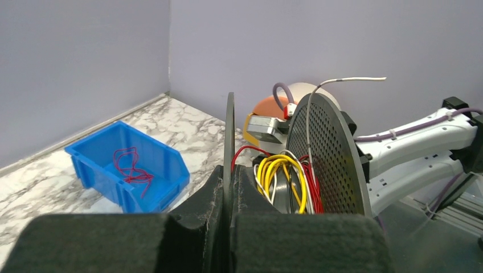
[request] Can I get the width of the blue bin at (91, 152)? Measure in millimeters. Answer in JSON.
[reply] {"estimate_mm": 171}
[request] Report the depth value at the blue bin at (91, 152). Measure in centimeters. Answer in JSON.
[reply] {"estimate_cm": 60.0}
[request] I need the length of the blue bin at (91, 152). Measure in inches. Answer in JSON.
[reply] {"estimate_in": 10.1}
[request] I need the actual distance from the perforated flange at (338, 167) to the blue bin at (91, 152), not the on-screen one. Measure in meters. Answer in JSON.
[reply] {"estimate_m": 0.628}
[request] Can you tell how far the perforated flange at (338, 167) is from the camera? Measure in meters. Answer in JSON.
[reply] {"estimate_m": 0.139}
